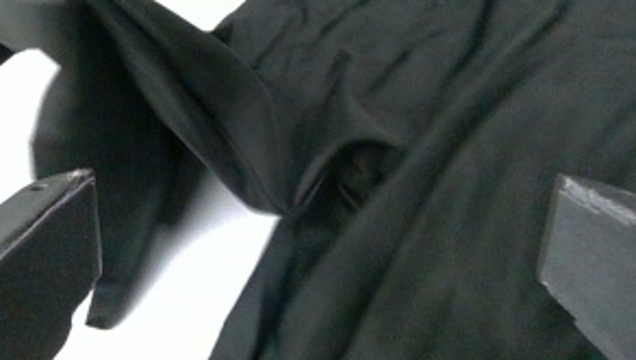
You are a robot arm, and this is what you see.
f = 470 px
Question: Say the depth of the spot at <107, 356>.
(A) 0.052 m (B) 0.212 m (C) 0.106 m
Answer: (B)

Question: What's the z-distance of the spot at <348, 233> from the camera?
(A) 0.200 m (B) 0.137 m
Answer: (A)

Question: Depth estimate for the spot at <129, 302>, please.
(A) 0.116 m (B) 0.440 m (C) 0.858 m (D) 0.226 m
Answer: (D)

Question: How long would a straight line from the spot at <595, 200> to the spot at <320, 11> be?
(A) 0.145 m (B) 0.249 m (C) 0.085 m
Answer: (B)

